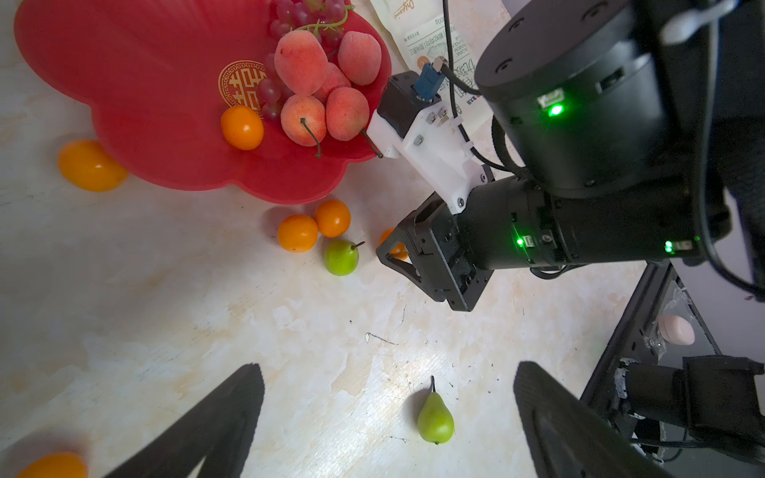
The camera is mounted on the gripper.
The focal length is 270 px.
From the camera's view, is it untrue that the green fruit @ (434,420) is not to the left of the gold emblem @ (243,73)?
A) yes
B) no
B) no
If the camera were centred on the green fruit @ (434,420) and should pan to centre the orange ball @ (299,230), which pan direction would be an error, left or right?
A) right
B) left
A) right
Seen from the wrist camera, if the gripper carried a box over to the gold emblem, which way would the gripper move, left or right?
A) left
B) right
A) left
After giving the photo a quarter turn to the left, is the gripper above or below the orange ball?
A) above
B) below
A) above
